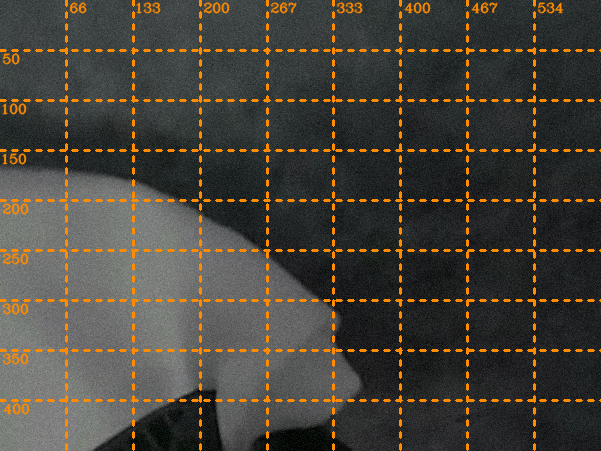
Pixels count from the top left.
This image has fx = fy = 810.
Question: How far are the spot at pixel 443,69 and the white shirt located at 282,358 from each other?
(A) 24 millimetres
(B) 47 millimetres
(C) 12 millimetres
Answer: (B)

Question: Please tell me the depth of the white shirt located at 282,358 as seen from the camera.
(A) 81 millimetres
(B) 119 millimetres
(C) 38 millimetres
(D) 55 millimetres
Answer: (B)

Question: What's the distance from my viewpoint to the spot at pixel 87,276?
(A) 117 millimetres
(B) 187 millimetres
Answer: (A)

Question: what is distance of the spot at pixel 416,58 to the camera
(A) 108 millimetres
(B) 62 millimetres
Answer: (A)

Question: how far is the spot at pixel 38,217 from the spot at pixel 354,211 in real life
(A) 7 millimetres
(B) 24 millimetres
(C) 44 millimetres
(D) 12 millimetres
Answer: (C)

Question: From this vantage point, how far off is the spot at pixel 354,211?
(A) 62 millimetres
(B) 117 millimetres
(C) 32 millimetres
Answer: (B)

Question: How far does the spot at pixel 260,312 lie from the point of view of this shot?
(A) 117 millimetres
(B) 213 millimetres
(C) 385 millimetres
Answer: (A)

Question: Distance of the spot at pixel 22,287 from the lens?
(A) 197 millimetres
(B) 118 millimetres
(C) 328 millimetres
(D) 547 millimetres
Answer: (B)

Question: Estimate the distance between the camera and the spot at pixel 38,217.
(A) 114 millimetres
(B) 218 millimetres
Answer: (A)

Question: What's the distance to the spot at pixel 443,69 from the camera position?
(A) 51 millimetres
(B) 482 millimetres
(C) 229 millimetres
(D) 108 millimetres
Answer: (D)

